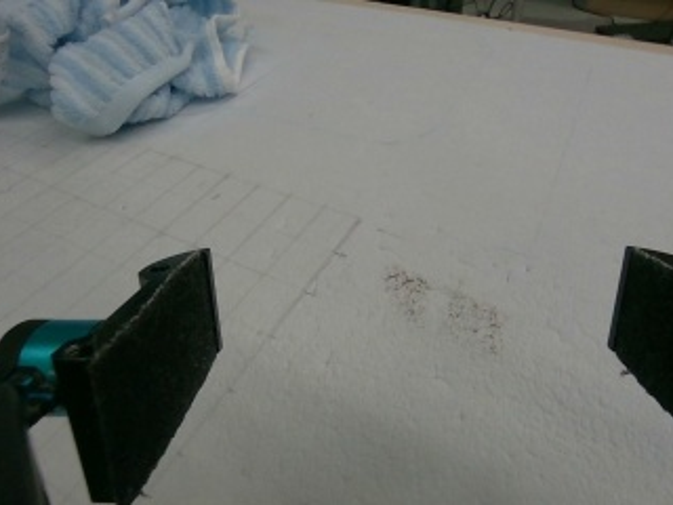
Operator: Compute the depth of the point at (118, 85) in camera coordinates. No need to be exact.
Robot: Roughly 26 centimetres
Operator: Compute the depth of the point at (22, 139) in camera coordinates. No need to be exact.
Robot: Roughly 28 centimetres
Operator: Compute the depth of the point at (562, 285) in camera coordinates. No need to be exact.
Robot: Roughly 17 centimetres
